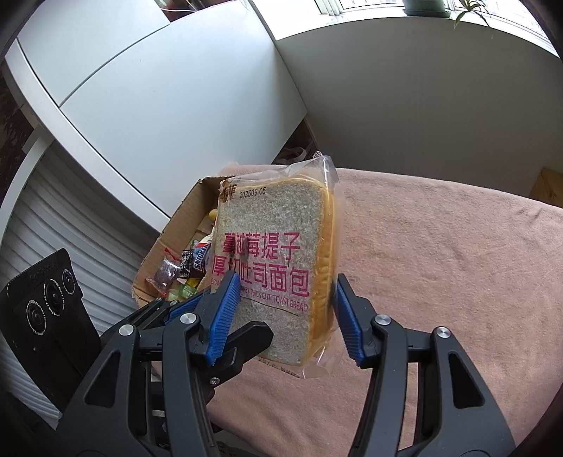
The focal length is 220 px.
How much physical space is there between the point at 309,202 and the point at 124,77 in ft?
1.497

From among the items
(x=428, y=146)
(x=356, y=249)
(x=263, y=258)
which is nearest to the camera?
(x=263, y=258)

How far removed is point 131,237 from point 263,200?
52.8 centimetres

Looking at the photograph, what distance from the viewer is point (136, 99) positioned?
30.6 centimetres

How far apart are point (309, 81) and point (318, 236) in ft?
2.427

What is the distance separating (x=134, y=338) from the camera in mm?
57

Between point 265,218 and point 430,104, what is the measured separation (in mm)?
688

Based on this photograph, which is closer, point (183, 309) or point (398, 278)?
point (183, 309)

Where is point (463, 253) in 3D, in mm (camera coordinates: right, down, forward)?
(208, 37, 184)

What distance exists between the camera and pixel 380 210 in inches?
10.54

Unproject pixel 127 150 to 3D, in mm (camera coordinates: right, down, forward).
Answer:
(-301, -139, 325)

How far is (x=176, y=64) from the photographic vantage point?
1.133 ft

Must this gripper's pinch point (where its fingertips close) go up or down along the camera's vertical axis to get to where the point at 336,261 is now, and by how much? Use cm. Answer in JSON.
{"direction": "up", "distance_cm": 1.8}

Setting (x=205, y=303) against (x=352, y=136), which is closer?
(x=205, y=303)

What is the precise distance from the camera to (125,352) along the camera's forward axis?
4.9 cm

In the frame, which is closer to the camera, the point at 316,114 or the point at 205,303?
the point at 205,303

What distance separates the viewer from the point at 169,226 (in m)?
0.363

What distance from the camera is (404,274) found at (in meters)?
0.210

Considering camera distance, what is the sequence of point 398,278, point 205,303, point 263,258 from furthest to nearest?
point 398,278, point 263,258, point 205,303

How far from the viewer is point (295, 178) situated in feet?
0.352

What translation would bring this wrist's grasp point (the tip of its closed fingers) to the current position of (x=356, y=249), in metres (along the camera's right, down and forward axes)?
(0.089, -0.003, 0.125)

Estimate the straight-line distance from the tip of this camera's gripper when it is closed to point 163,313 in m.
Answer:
0.094

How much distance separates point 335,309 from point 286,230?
0.152 feet

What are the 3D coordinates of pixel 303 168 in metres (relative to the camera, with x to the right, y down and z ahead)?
(0.011, -0.028, 0.112)

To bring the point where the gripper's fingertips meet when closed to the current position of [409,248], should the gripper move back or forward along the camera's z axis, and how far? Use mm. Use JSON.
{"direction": "forward", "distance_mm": 93}

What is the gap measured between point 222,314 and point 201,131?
47.9 cm

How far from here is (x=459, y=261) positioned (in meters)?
0.183
